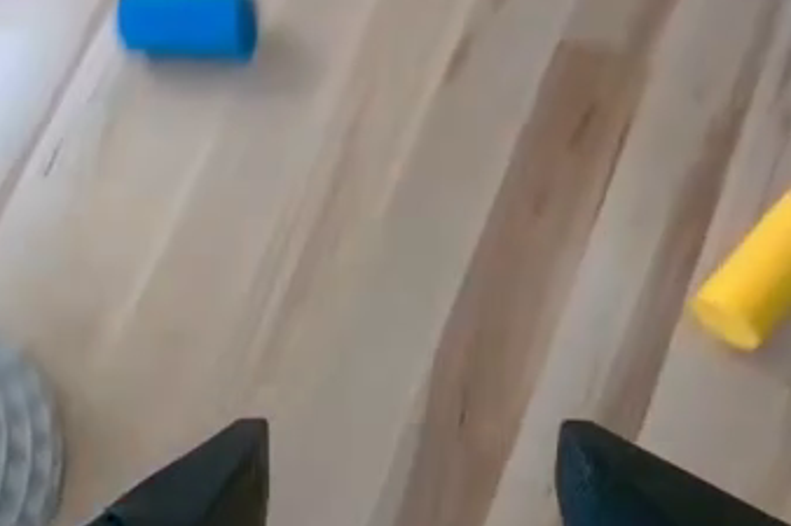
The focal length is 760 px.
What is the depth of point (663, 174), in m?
0.322
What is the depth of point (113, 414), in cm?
33.3
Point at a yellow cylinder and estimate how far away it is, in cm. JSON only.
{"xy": [780, 260], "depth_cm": 27.9}
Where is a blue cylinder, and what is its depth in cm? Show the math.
Pixel: (193, 24)
Endpoints: (117, 20), (255, 26)
Apparent size = sqrt((255 - 117)**2 + (26 - 20)**2) = 138 px
True size ~ 6.6 cm
Distance from the camera = focal length * true size / apparent size = 760 * 6.6 / 138 = 36.3 cm
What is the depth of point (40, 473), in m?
0.284
